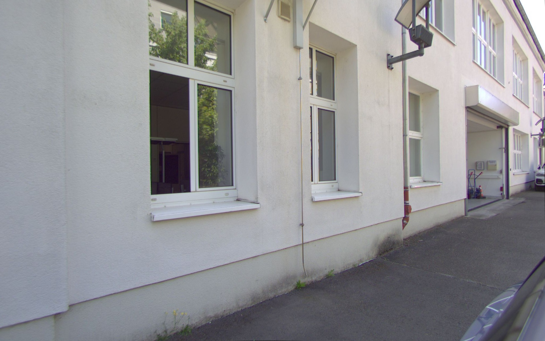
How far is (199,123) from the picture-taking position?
122 inches

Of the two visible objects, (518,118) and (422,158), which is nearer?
(422,158)

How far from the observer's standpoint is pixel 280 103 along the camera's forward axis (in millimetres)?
3381

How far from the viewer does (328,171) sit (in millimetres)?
5024

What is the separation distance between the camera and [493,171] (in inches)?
511

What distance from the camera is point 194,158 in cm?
307

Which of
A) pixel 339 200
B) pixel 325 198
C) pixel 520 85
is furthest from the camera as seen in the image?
pixel 520 85

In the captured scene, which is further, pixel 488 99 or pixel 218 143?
pixel 488 99

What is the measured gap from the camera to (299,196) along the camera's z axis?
355cm

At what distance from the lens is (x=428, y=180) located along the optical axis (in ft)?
24.0

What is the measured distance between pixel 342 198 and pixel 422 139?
15.8 feet

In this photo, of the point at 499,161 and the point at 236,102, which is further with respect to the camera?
the point at 499,161

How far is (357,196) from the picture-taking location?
4356mm

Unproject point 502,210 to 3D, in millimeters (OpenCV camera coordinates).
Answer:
(7650, 1362, 9212)

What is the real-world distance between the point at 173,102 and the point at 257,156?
4986 mm

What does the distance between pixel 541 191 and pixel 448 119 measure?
11.8m

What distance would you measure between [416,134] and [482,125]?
23.6 ft

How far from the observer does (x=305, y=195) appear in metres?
3.61

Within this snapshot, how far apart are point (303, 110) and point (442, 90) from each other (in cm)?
551

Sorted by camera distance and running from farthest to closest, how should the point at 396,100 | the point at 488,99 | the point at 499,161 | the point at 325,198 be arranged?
1. the point at 499,161
2. the point at 488,99
3. the point at 396,100
4. the point at 325,198

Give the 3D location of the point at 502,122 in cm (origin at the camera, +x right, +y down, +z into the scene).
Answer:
(956, -178, 1153)

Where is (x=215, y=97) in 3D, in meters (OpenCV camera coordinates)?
(-0.71, -0.91, 3.79)

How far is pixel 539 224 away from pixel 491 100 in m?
4.06
